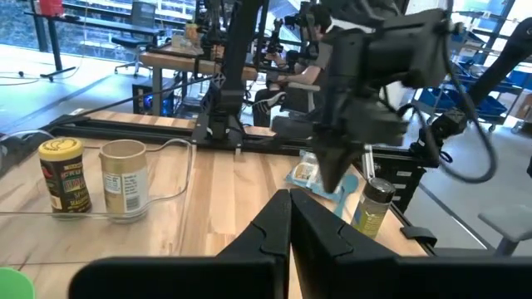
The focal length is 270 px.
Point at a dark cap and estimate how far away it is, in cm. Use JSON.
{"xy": [379, 189], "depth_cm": 41.1}
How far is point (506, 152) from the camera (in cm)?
374.2
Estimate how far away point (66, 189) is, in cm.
37.3
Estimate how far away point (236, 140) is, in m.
0.683
